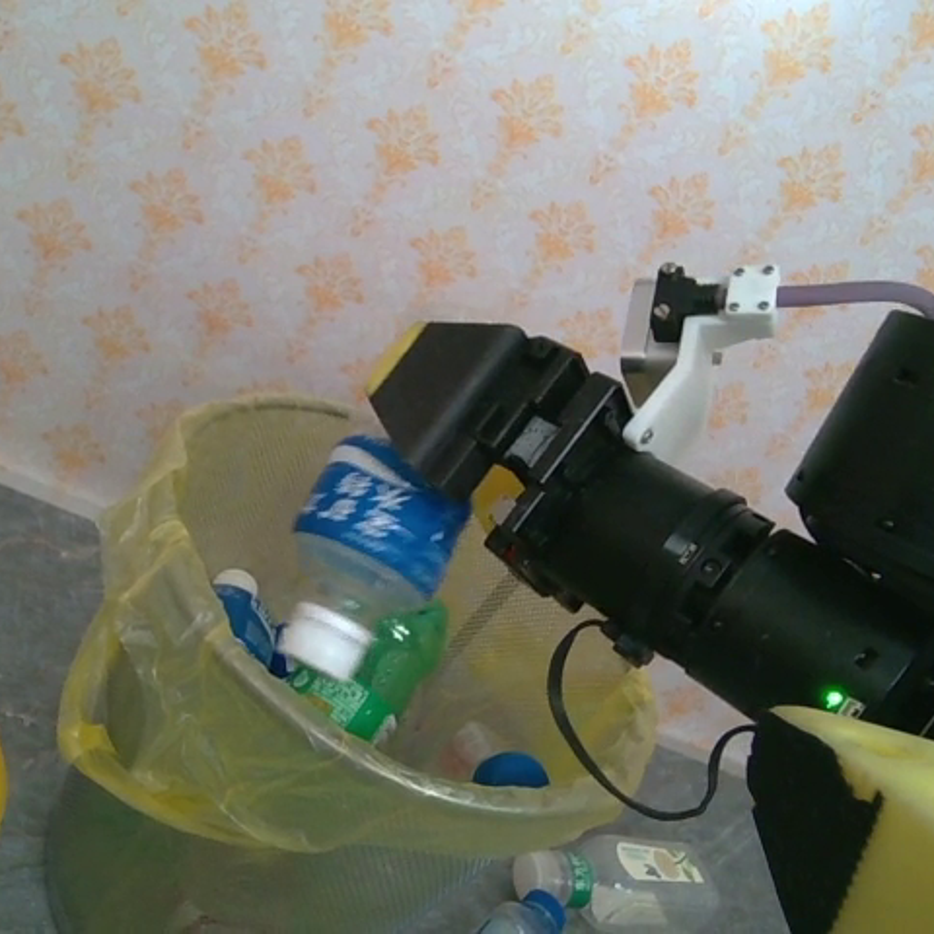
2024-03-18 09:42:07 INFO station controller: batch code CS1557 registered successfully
**What's the sideways correction so the jaws line up with the bin near (168,759)?**
77mm left

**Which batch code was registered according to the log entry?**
The registered batch code is CS1557.

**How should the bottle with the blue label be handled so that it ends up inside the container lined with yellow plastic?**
It should be held over the opening, clear of the rim, and then released gently.

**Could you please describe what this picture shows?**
A black robotic gripper holds a blue-labelled plastic bottle over a mesh bin with a yellow liner that contains other bottles, in front of a wall with an orange floral pattern.

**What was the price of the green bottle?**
The photo cannot show that.

**Which vertical adjustment, up or down in the camera picture, aims the jaws straight at the bin near (168,759)?**
down

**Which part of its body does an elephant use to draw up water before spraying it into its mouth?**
An elephant uses its trunk to draw up water.

